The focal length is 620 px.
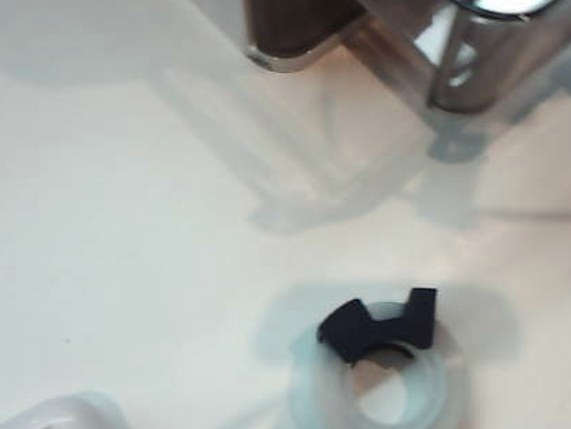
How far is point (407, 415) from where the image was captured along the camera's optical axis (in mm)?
194

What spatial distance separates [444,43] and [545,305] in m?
0.103

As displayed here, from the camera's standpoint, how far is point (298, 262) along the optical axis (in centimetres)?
21.7

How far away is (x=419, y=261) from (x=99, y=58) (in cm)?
14.5

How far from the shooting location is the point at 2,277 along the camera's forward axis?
0.213 meters

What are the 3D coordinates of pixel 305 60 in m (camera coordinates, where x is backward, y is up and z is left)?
(-0.253, 0.061, -0.008)

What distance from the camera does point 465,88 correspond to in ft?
0.571

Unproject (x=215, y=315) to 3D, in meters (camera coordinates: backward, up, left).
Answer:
(-0.208, -0.033, 0.023)

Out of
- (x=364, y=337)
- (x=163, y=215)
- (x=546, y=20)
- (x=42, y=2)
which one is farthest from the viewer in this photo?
(x=42, y=2)

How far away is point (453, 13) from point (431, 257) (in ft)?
0.298

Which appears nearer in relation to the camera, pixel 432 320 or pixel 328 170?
pixel 432 320

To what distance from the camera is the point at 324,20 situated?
0.810 feet

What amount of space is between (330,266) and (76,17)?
0.474 ft

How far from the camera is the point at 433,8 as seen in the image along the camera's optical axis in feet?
0.531

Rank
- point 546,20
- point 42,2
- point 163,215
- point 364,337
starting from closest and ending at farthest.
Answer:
1. point 546,20
2. point 364,337
3. point 163,215
4. point 42,2

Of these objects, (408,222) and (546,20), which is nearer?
(546,20)

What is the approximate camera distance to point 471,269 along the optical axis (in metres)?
0.217

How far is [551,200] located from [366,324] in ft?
0.311

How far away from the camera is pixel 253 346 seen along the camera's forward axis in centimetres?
20.4

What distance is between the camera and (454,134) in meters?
0.243

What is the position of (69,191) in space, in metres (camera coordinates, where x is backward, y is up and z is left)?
(-0.229, 0.008, 0.074)

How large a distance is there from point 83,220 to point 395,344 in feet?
0.373

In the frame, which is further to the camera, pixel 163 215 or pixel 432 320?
pixel 163 215
